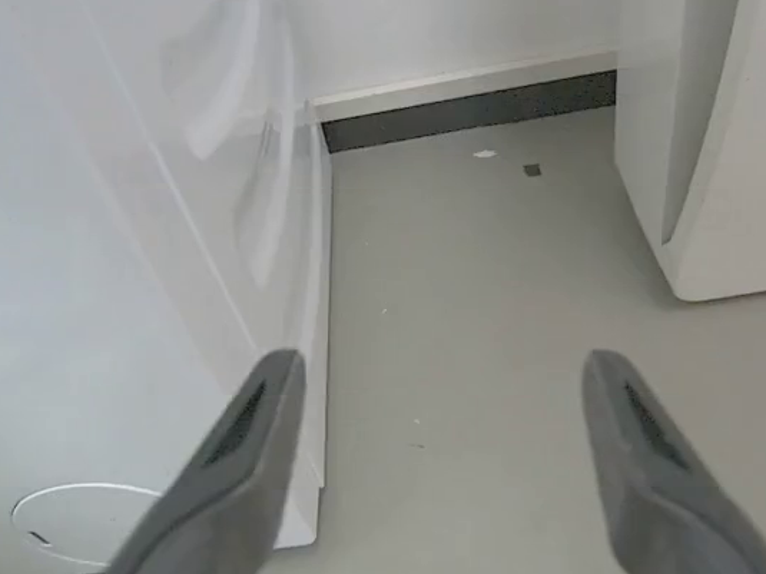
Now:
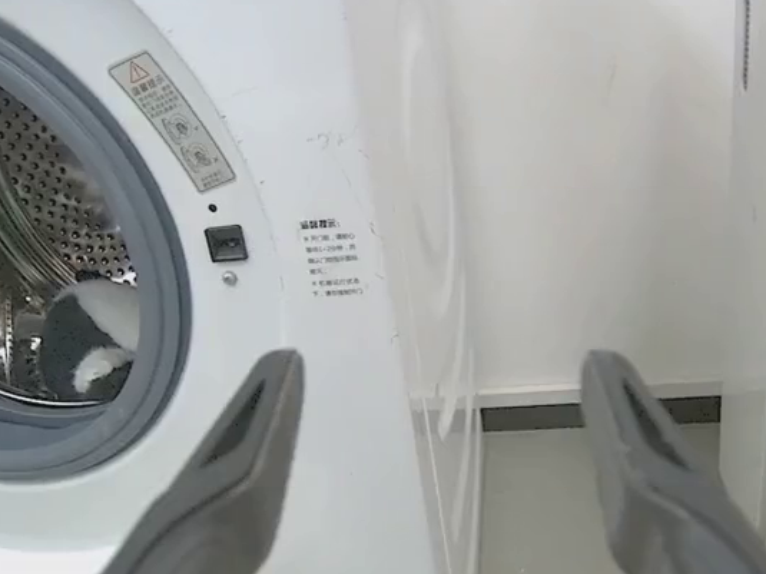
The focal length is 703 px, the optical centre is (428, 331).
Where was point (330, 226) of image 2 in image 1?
out of view
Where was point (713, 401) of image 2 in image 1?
[606, 78]
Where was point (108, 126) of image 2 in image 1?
out of view
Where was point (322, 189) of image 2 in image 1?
out of view
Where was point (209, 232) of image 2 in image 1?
out of view
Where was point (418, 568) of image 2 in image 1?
[171, 345]
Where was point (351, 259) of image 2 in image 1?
out of view
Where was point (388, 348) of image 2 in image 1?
out of view
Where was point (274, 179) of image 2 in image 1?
out of view
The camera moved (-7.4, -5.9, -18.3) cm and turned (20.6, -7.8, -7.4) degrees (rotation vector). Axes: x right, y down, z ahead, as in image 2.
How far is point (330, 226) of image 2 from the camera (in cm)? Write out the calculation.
Match in image 1: out of view, so can't triangulate
Depth ≈ 39.1 cm
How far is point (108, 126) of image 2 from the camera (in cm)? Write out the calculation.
Match in image 1: out of view, so can't triangulate
Depth ≈ 40.2 cm
